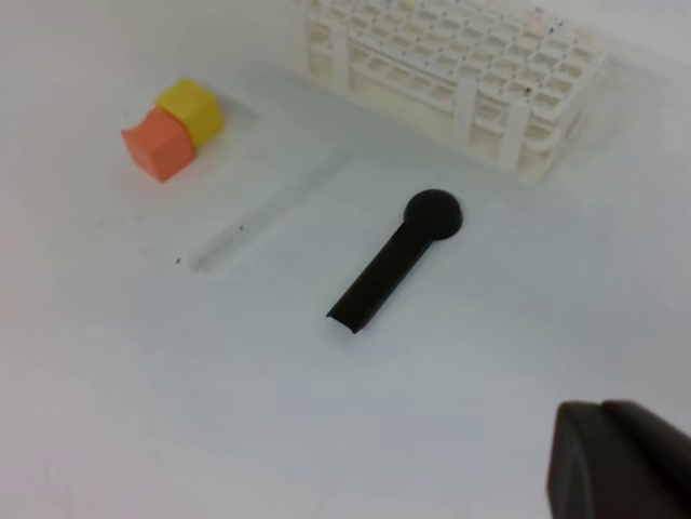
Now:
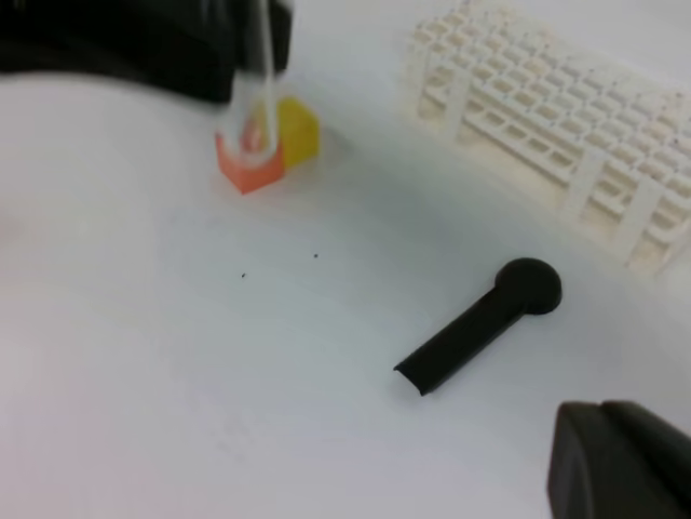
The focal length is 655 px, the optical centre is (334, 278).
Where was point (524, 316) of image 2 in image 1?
[433, 242]
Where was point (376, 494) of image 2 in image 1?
[329, 425]
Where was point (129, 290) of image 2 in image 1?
[75, 295]
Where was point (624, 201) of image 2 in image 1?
[502, 121]
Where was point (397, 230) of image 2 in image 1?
[310, 187]
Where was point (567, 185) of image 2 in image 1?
[451, 115]
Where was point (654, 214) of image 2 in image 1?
[530, 127]
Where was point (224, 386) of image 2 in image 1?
[180, 363]
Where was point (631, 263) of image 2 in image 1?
[519, 174]
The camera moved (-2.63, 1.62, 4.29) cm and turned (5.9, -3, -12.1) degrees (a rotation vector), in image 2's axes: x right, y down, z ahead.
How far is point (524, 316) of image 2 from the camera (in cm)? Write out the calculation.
In image 1: (433, 242)
Lens distortion: small
Corrected for the turn = (433, 242) rotated by (-5.9, 3, 12.1) degrees = (467, 334)
Shift in x = 467 - 524 = -57 px
Pixels from centre = 467 - 334 = 133 px
Depth = (focal length · move right - pixels from centre · move ahead) / shift = (655 · (-2.63) - 133 · 4.29) / (-57) = (-1722.65 - 570.57) / (-57) = -2293.22 / (-57) = 40.2 cm
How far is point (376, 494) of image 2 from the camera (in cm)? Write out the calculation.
In image 1: (329, 425)
Lens distortion: small
Corrected for the turn = (329, 425) rotated by (-5.9, 3, 12.1) degrees = (325, 496)
Shift in x = 325 - 376 = -51 px
Pixels from centre = 325 - 334 = -9 px
Depth = (focal length · move right - pixels from centre · move ahead) / shift = (655 · (-2.63) - (-9) · 4.29) / (-51) = (-1722.65 - (-38.61)) / (-51) = -1684.04 / (-51) = 33.0 cm
